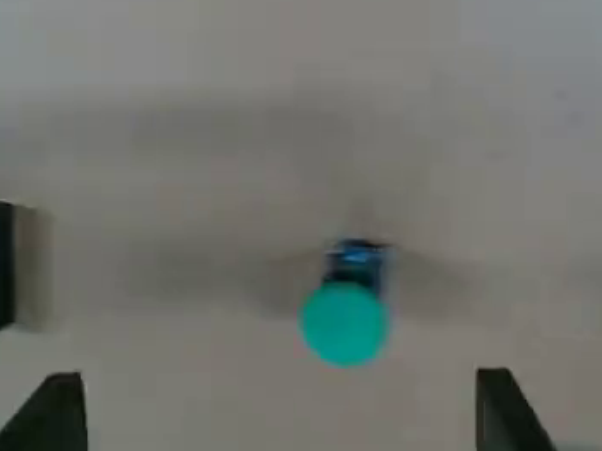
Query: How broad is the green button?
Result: 38 millimeters
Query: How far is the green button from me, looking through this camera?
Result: 292 millimeters
